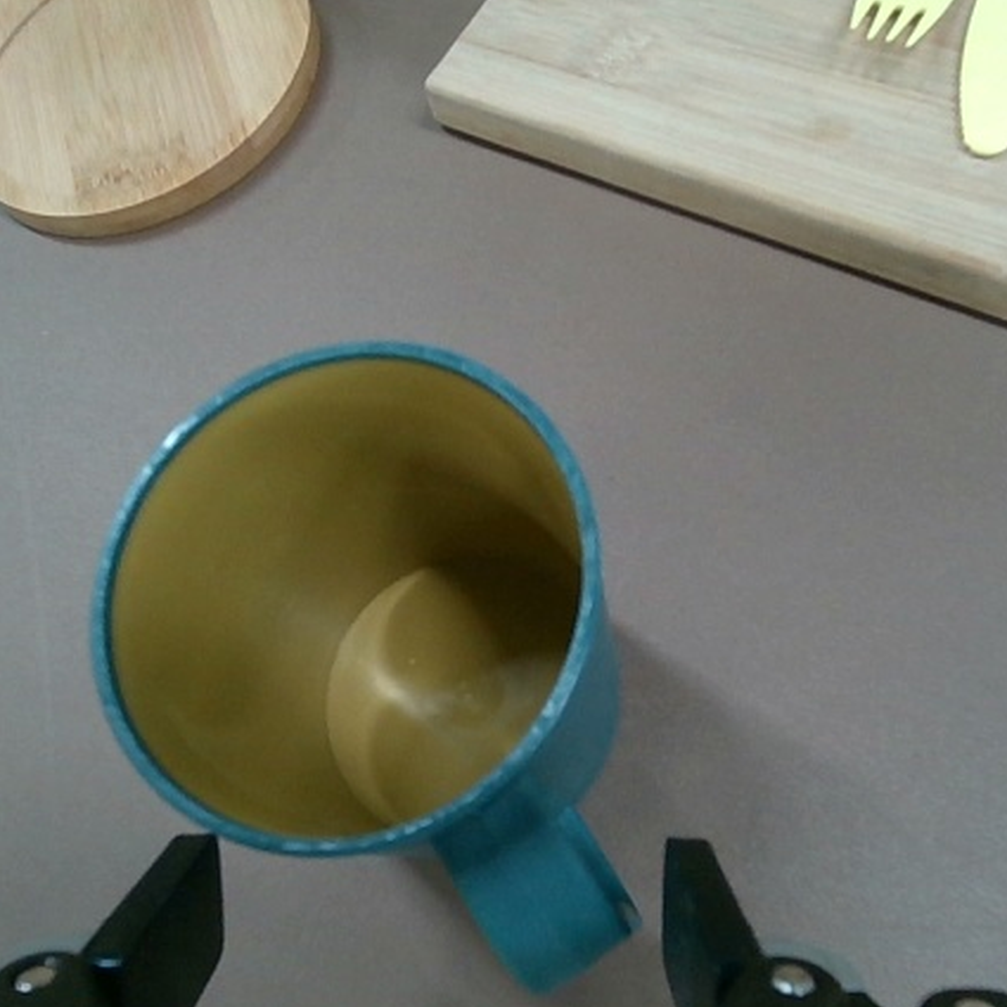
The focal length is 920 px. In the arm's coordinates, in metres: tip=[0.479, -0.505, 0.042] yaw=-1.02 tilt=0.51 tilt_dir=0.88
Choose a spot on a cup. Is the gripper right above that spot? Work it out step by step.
Cup: at (351, 636)
Where the gripper would land: (494, 909)
Gap right in the picture ~ -0.030 m
Gap up in the picture ~ 0.063 m
Picture right, in the arm's axes = (cos(yaw), sin(yaw)) = (cos(-1.02), sin(-1.02)) = (0.523, -0.852)
Picture up, in the arm's axes = (-sin(yaw), cos(yaw)) = (0.852, 0.523)
Move = gap right * picture right + gap up * picture up = -0.030 * (0.523, -0.852) + 0.063 * (0.852, 0.523) = (0.038, 0.059) m
Goal = tip + move = (0.479, -0.505) + (0.038, 0.059) = (0.517, -0.446) m
Length of the move = sqrt(0.038**2 + 0.059**2) = 0.070 m
Lined up (within 0.02 m)? 0.070 >= 0.02, so no
